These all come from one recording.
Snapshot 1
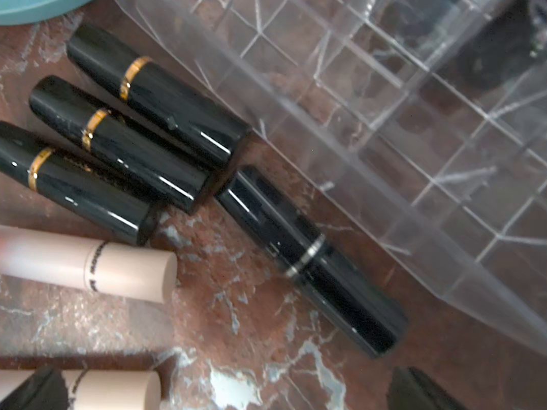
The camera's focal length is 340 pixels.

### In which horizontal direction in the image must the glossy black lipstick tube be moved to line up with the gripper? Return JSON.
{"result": "left"}

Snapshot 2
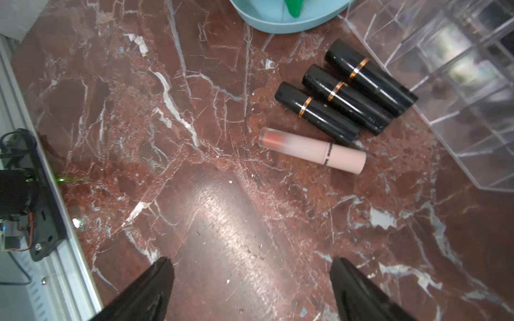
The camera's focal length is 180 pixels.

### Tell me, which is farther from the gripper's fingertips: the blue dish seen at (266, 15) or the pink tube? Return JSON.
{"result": "blue dish"}

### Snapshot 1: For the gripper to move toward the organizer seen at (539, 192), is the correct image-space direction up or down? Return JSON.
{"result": "up"}

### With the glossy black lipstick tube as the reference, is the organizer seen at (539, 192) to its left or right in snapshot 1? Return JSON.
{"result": "right"}

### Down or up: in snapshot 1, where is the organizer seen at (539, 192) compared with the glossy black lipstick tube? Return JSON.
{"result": "up"}

